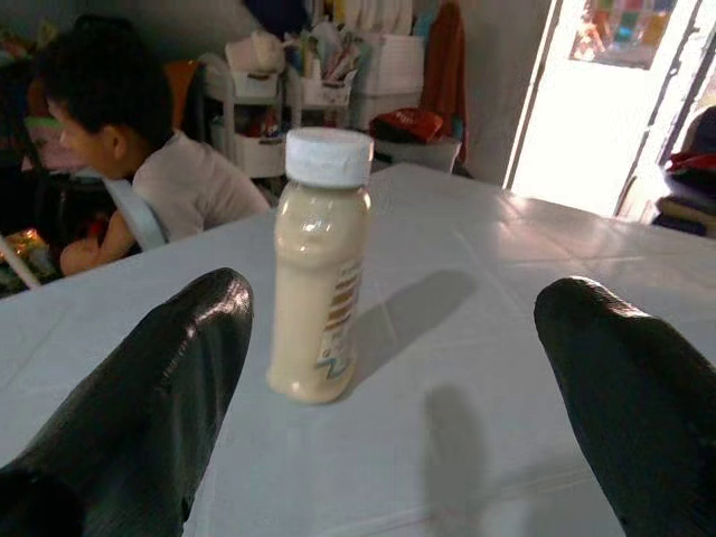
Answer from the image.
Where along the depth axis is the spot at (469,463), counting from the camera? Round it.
Roughly 9 in.
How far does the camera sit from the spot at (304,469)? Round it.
8 in or so.
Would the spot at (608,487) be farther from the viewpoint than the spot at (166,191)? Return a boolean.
False
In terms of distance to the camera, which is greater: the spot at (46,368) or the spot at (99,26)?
The spot at (99,26).
